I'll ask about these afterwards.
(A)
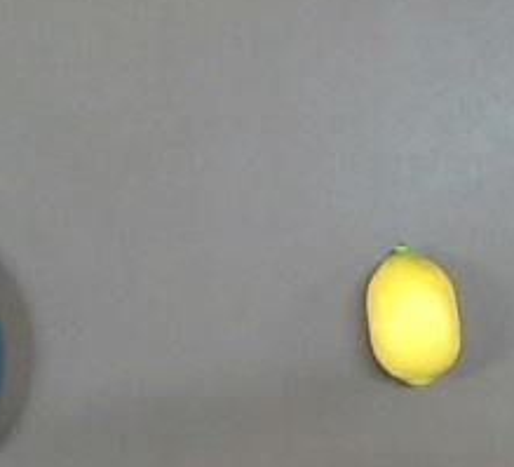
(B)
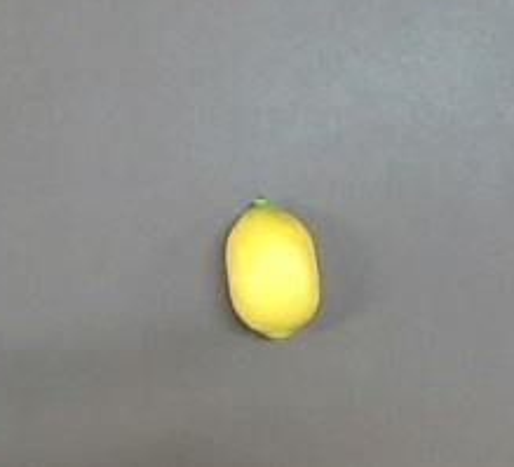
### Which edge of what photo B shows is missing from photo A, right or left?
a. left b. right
b

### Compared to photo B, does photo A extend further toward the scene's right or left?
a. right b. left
b

